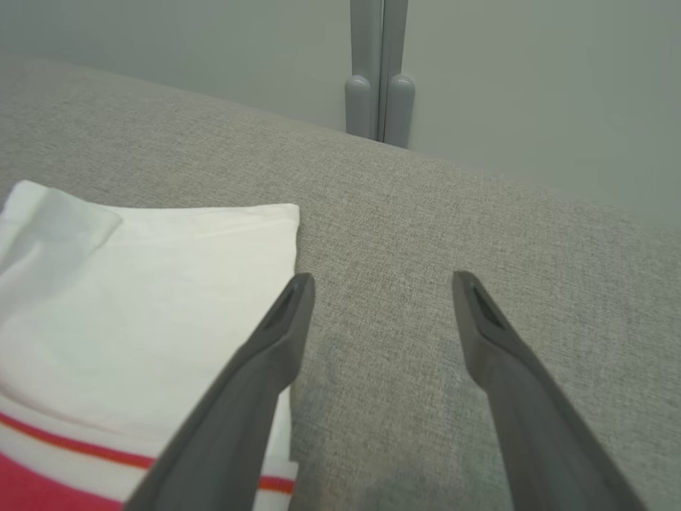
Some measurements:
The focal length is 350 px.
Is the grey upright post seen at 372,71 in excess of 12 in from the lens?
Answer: Yep.
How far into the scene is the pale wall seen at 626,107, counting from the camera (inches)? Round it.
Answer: About 15 in.
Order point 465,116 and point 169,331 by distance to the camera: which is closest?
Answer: Point 169,331.
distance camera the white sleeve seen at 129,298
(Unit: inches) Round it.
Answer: About 6 in.
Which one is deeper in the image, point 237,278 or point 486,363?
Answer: Point 237,278.
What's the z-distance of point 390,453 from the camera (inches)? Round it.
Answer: About 4 in.
